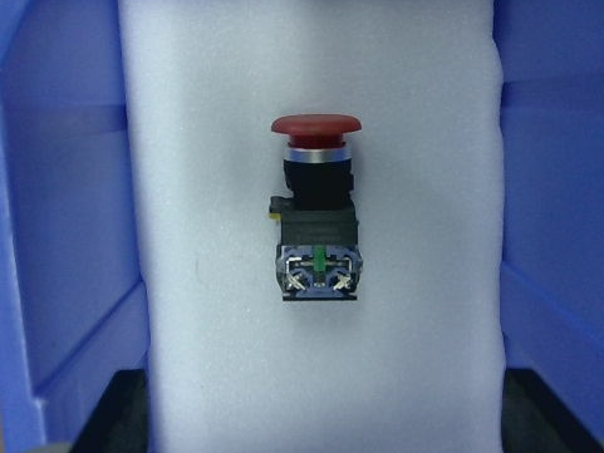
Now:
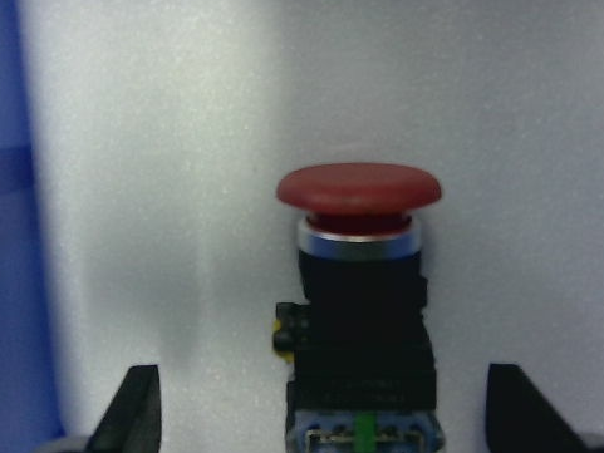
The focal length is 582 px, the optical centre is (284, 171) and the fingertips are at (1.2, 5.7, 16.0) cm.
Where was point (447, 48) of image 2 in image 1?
[369, 48]
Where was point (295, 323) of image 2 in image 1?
[281, 203]
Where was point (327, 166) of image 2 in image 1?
[300, 115]
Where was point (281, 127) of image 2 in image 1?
[274, 94]
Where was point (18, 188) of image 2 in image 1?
[119, 129]
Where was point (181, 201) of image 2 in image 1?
[215, 137]
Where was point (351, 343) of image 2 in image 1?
[312, 209]
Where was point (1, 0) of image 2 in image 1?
[111, 18]
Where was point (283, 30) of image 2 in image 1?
[274, 37]
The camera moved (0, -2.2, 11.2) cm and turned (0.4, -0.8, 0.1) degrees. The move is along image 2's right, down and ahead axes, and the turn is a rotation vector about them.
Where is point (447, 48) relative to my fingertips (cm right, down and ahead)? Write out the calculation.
In image 1: (369, 48)
Lens distortion: small
Corrected for the turn = (369, 48) rotated by (-0.4, 0.8, -0.1) degrees = (377, 52)
Parallax in x = 377 - 447 = -70 px
Pixels from centre = 377 - 284 = 93 px
Depth = (focal length × move right - pixels from centre × move ahead) / parallax = (582 × 0 - 93 × 11.2) / (-70) = (0 - 1041.6) / (-70) = -1041.6 / (-70) = 14.9 cm
Right of the camera = (x - centre x) × depth / focal length = (447 - 284) × 14.9 / 582 = 4.2 cm
Down from the camera = (y - centre y) × depth / focal length = (48 - 171) × 14.9 / 582 = -3.1 cm
From the fingertips = (right, down, depth) - fingertips = (4.2, -3.1, 14.9) - (1.2, 5.7, 16.0) = (3.0, -8.8, -1.1) cm
Is that point where the fingertips would close? no
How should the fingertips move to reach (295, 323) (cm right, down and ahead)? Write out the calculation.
In image 1: (281, 203)
Lens distortion: small
Corrected for the turn = (281, 203) rotated by (-0.4, 0.8, -0.1) degrees = (289, 207)
Parallax in y = 207 - 323 = -116 px
Pixels from centre = 207 - 171 = 36 px
Depth = (focal length × move down - pixels from centre × move ahead) / parallax = (582 × (-2.2) - 36 × 11.2) / (-116) = (-1280.4 - 403.2) / (-116) = -1683.6 / (-116) = 14.5 cm
Right of the camera = (x - centre x) × depth / focal length = (295 - 284) × 14.5 / 582 = 0.3 cm
Down from the camera = (y - centre y) × depth / focal length = (323 - 171) × 14.5 / 582 = 3.8 cm
From the fingertips = (right, down, depth) - fingertips = (0.3, 3.8, 14.5) - (1.2, 5.7, 16.0) = (-0.9, -1.9, -1.5) cm
Is that point where the fingertips would close? no
